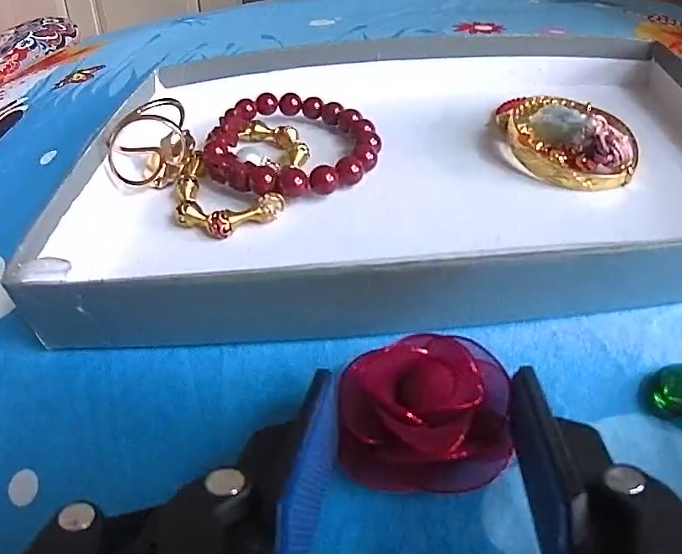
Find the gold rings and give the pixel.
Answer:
[147, 142]

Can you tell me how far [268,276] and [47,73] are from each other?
0.408m

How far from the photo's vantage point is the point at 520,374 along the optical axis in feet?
0.363

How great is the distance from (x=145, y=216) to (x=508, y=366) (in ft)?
0.518

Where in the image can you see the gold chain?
(227, 220)

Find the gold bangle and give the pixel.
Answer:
[566,142]

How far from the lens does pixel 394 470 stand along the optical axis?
0.115 m

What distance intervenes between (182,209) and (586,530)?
0.575ft

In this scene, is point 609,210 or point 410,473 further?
point 609,210

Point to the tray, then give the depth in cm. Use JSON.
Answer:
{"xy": [428, 293], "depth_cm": 13.9}

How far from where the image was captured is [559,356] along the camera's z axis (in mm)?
140

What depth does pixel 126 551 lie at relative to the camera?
7.3cm

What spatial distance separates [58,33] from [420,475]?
82.1cm

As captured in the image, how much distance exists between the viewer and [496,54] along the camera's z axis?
253 mm

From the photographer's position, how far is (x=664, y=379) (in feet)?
0.398

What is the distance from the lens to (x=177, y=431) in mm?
139

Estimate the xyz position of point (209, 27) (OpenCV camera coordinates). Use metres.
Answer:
(-0.123, -0.216, 0.409)

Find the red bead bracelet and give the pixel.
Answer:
(294,155)

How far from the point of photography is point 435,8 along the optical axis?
399 mm

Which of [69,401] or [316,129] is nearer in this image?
[69,401]

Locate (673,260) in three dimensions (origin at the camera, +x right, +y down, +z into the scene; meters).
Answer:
(0.096, -0.004, 0.128)

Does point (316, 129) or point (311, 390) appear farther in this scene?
point (316, 129)

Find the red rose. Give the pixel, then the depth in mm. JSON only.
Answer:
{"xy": [424, 415], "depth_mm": 112}
